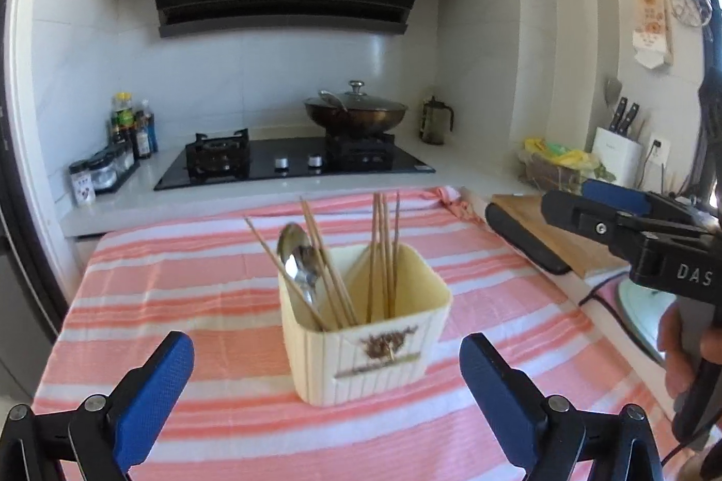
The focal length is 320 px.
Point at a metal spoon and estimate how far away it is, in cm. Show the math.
Pixel: (294, 248)
Endpoints: (284, 227), (315, 291)
Apparent span = √((315 - 284)² + (291 - 227)²) = 71 px
True span ≈ 7.7 cm
Depth = focal length × true span / apparent span = 320 × 7.7 / 71 = 34.7 cm
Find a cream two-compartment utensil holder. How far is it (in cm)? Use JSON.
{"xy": [337, 367], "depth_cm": 28.5}
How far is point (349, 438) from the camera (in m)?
0.285
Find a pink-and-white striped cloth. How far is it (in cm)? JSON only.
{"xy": [254, 479], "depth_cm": 24.0}
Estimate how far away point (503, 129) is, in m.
0.845
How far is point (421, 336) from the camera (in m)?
0.296
